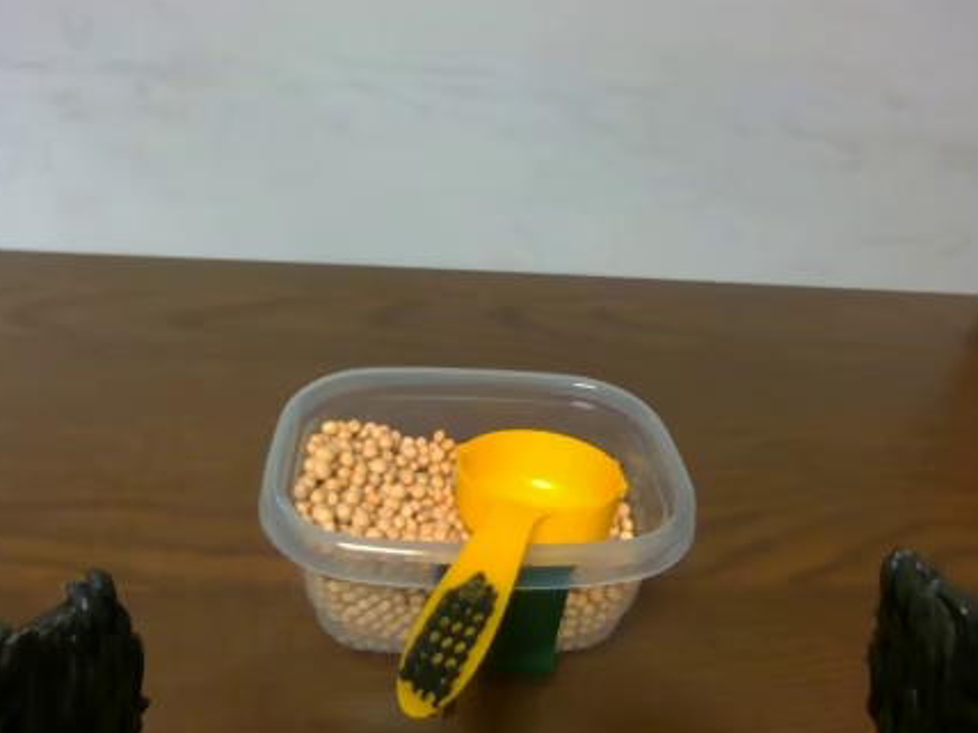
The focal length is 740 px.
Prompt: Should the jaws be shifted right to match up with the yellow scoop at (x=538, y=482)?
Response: yep

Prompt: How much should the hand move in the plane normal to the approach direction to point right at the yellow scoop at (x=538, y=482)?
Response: 1.9 cm right, 9.0 cm down

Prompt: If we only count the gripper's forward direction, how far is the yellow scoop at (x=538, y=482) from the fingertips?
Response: 18.6 cm

